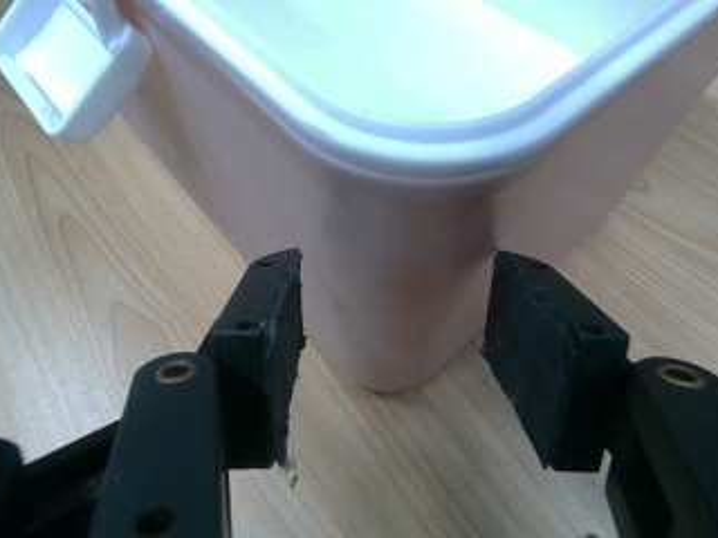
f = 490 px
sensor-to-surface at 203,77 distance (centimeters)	9.7
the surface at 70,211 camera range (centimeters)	22.6
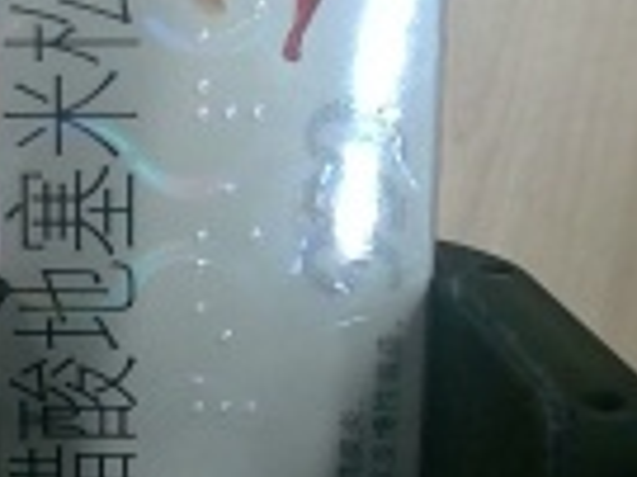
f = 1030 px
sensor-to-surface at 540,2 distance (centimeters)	30.1
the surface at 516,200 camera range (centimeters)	30.2
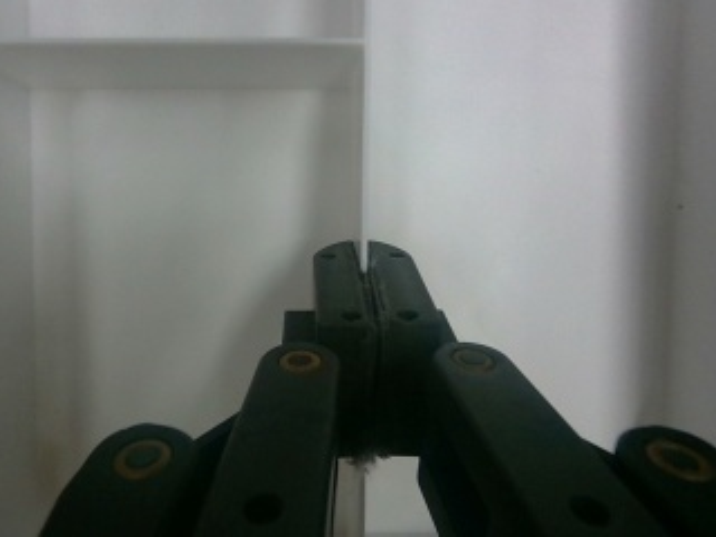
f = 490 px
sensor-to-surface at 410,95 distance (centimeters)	16.9
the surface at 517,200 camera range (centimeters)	17.5
